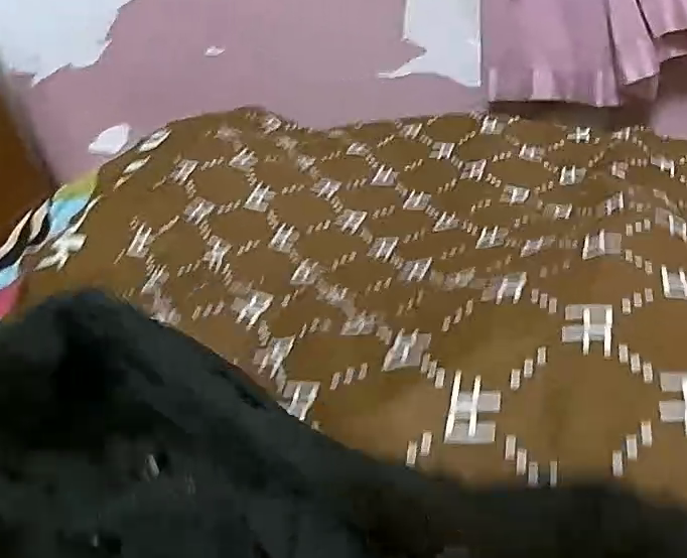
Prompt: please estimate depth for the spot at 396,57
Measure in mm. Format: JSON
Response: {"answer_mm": 870}

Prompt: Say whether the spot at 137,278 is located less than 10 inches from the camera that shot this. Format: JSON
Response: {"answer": false}

